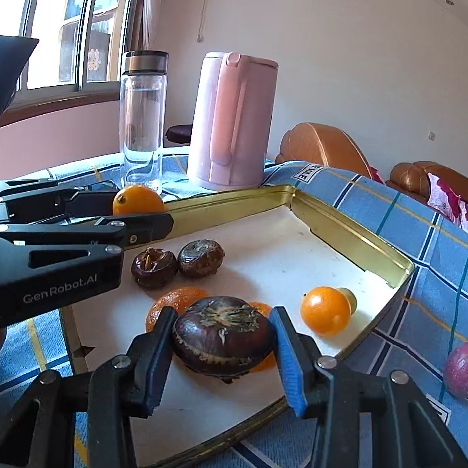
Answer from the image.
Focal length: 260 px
Operator: Teleop here, how wide is the dark brown round fruit at (201, 258) so I can set the jaws?
1) 2.5 cm 2) 1.6 cm 3) 4.0 cm
Robot: 3)
Operator: Estimate how far from the lens the dark brown round fruit at (201, 258) is.
1) 9.5 cm 2) 4.4 cm 3) 20.9 cm
Robot: 3)
Operator: If you stretched a string from the dark brown round fruit at (201, 258) straight to the small brown-yellow round fruit at (134, 199), how long would it be?
1) 3.8 cm 2) 7.9 cm 3) 16.6 cm
Robot: 2)
